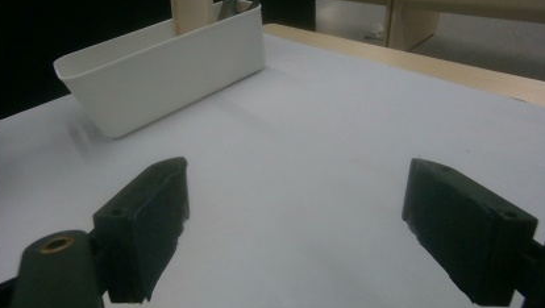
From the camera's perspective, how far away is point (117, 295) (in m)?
0.07

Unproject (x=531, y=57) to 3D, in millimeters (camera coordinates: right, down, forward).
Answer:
(1485, -556, 1651)

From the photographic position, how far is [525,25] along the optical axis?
1935 millimetres

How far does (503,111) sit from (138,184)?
368 mm

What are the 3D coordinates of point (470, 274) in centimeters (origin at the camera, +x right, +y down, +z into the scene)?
(4.9, 3.0, 7.1)

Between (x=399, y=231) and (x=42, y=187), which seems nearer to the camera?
(x=399, y=231)

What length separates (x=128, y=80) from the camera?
0.34 m

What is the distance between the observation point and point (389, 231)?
22.2 cm

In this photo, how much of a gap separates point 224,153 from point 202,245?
0.372 feet

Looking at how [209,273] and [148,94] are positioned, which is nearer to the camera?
[209,273]

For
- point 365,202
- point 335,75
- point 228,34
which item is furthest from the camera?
point 335,75

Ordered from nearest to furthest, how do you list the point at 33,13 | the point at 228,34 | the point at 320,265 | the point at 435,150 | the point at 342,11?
1. the point at 320,265
2. the point at 435,150
3. the point at 228,34
4. the point at 33,13
5. the point at 342,11

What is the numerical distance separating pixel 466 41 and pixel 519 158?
6.965ft

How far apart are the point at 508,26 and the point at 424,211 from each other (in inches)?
102.55

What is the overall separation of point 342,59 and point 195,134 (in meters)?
0.26

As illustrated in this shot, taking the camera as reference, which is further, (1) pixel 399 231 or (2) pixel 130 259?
(1) pixel 399 231

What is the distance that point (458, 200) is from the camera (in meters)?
0.07

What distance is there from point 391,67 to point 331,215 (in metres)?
0.27

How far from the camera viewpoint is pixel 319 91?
39.1 cm

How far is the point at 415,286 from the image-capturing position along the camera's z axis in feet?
0.62

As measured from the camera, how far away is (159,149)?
0.34 metres

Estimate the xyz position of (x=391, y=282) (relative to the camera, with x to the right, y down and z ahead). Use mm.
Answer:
(81, 87, 194)

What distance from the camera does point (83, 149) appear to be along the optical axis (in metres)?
0.37
